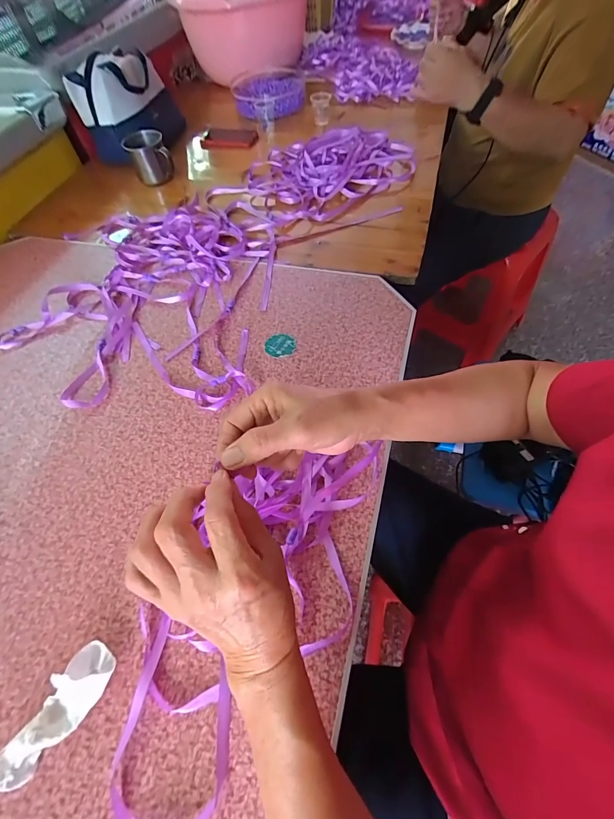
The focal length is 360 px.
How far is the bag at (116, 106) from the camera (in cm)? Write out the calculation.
Endpoints: (116, 49), (166, 147)
Actual size: about 26.3 cm
Size in the image = sqrt((166 - 116)^2 + (147 - 49)^2) = 110 px
Distance = focal length * actual size / size in the image = 360 * 26.3 / 110 = 86.1 cm
